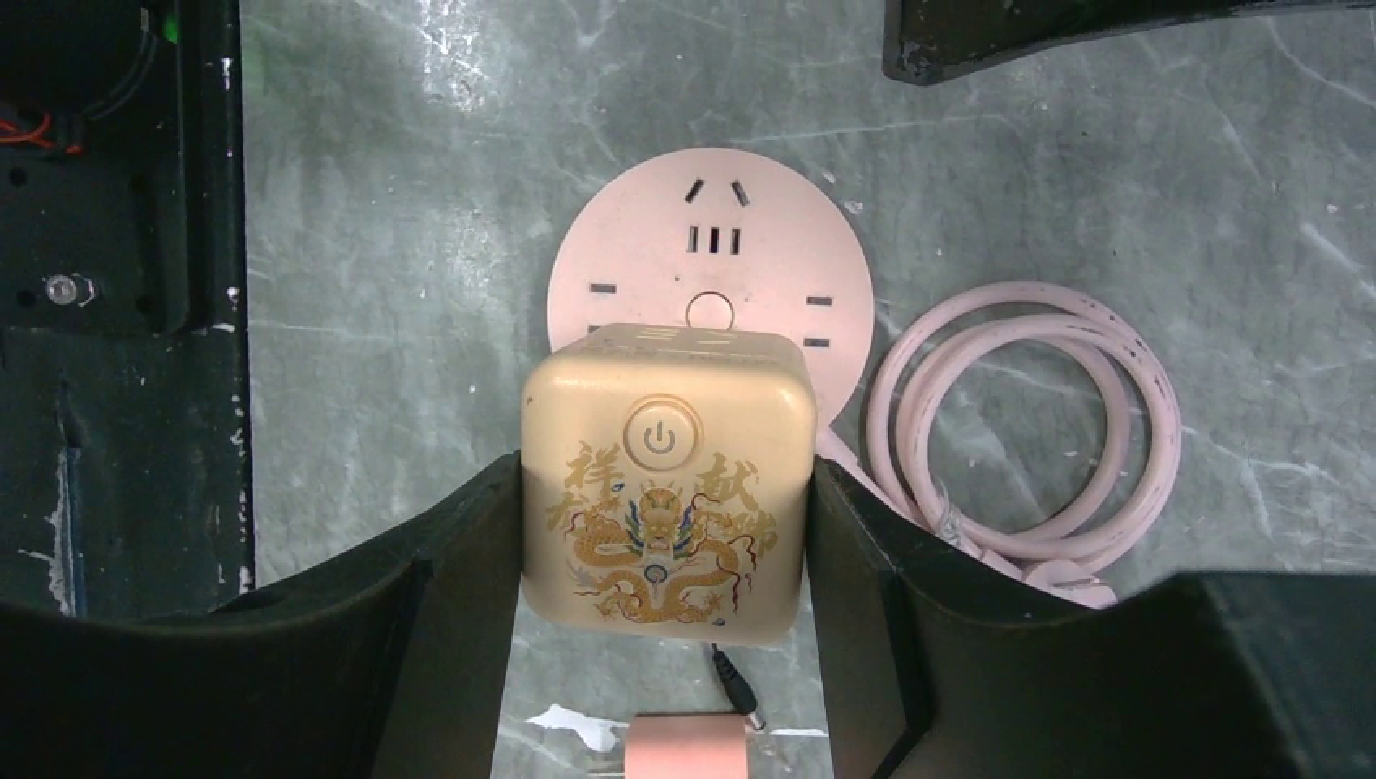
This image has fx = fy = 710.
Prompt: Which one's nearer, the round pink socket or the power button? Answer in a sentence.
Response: Checking the round pink socket against the power button, the one with less depth is the power button.

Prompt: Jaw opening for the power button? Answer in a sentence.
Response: To grasp the power button, the gripper must open about 0.013 m.

